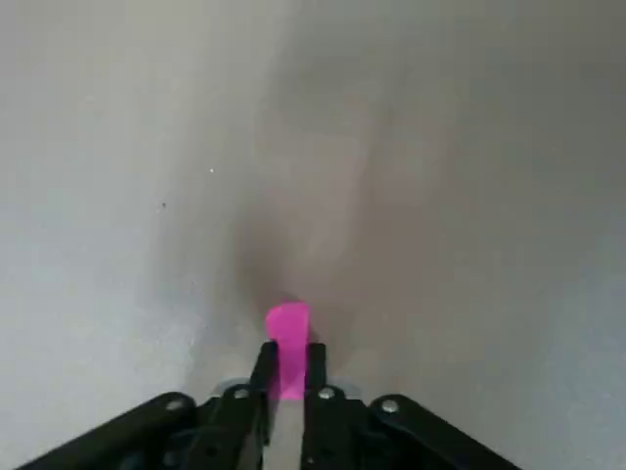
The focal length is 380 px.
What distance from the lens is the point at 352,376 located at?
16.2 cm

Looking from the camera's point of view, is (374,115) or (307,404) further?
(374,115)

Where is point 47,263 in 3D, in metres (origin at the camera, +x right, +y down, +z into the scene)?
(-0.114, 0.010, 0.160)

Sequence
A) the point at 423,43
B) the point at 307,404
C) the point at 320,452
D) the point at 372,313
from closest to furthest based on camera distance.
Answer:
the point at 320,452 → the point at 307,404 → the point at 423,43 → the point at 372,313

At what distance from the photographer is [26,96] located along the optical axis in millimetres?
148

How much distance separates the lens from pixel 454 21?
134 mm

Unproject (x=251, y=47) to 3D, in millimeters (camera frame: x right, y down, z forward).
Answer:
(-23, -71, 139)

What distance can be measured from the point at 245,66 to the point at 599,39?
12.6 cm

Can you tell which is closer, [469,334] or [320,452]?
[320,452]

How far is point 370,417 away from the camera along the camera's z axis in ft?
0.34

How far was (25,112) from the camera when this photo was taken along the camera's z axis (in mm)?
149

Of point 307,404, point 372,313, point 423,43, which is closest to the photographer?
point 307,404

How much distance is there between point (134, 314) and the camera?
162 millimetres

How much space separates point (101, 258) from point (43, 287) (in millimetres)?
31

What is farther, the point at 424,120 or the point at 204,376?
the point at 204,376

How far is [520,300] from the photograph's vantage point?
0.497 feet

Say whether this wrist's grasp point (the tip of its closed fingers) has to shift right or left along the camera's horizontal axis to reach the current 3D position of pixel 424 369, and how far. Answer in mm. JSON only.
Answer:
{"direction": "right", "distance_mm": 54}

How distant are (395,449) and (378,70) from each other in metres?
0.12

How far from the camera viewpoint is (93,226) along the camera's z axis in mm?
156

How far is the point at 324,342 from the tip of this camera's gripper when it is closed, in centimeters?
1.5

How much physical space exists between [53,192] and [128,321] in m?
0.06

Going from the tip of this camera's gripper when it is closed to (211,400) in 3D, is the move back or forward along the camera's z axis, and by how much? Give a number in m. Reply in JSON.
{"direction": "back", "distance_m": 0.046}

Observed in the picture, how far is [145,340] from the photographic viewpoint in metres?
0.16

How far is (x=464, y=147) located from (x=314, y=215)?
0.204 feet

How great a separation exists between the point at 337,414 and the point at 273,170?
9.0cm

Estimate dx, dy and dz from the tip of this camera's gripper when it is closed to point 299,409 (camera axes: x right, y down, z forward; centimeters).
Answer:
(0.2, 2.4, 1.0)

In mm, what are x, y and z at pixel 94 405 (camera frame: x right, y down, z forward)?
(-101, 76, 172)
